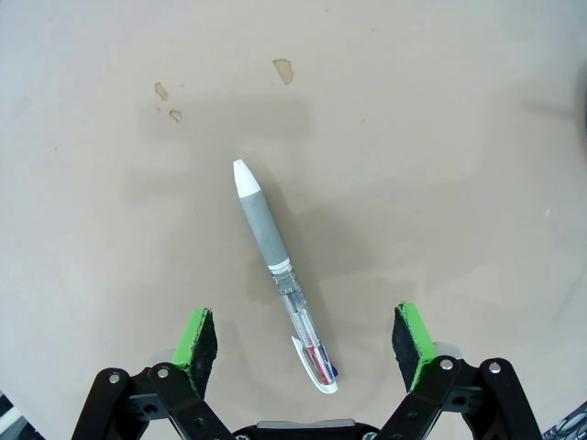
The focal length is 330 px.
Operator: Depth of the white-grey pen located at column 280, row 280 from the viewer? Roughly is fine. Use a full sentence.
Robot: The white-grey pen located at column 280, row 280 has a depth from the camera of 0.16 metres.
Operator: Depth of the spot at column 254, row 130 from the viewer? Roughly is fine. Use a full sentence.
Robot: The spot at column 254, row 130 has a depth from the camera of 0.14 metres.
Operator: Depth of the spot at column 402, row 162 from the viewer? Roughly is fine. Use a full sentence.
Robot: The spot at column 402, row 162 has a depth from the camera of 0.15 metres.
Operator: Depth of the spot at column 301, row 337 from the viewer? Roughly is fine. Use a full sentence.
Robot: The spot at column 301, row 337 has a depth from the camera of 0.17 metres.
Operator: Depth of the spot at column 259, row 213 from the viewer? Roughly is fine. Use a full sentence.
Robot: The spot at column 259, row 213 has a depth from the camera of 0.15 metres.
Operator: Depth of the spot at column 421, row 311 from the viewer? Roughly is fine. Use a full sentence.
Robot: The spot at column 421, row 311 has a depth from the camera of 0.17 metres.
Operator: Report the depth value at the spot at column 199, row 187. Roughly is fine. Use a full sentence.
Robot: By my estimate, the spot at column 199, row 187 is 0.15 metres from the camera.
